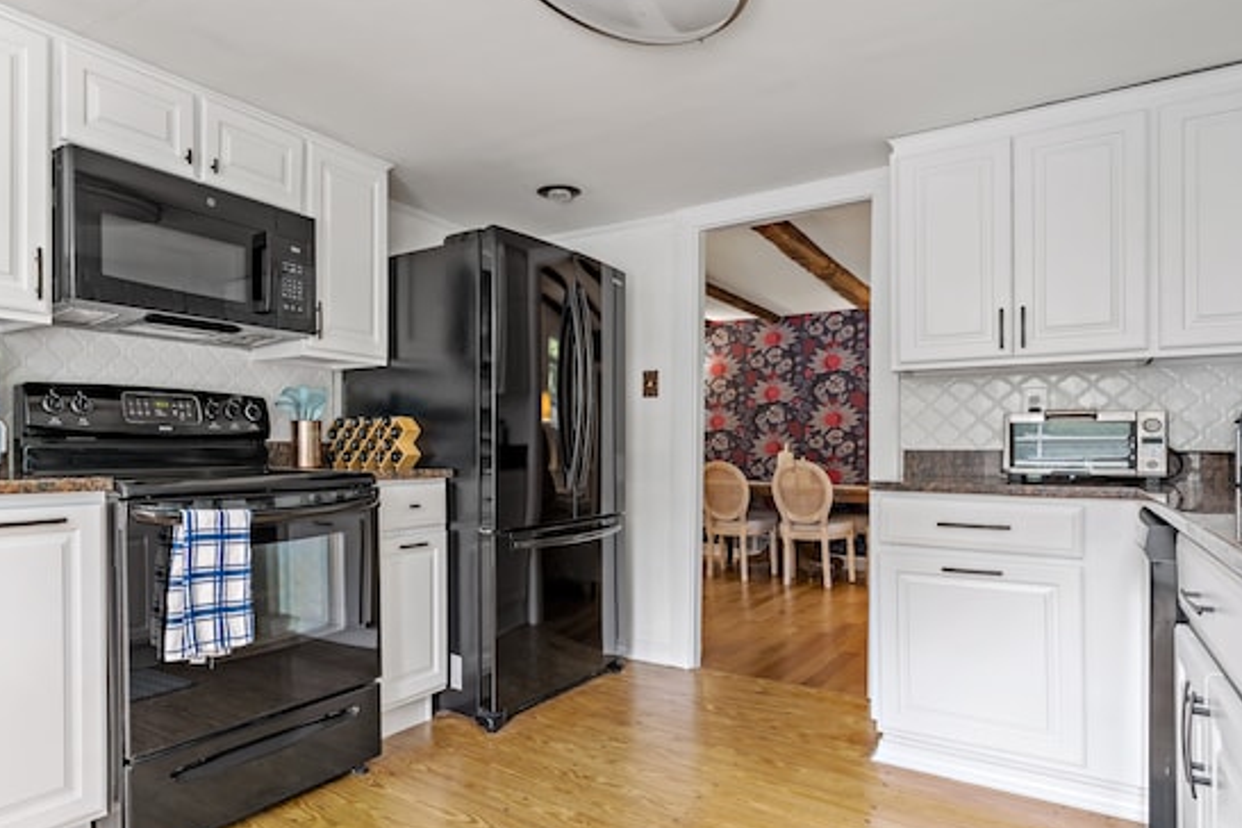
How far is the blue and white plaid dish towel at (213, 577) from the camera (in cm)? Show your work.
Edge pixels: (206, 507), (205, 663)
Actual size ≈ 39.0 cm
Size in pixels = sqrt((206 - 205)^2 + (663 - 507)^2) = 156 px
Focal length ≈ 810 px
Depth = focal length * actual size / size in pixels = 810 * 39.0 / 156 = 202.5 cm
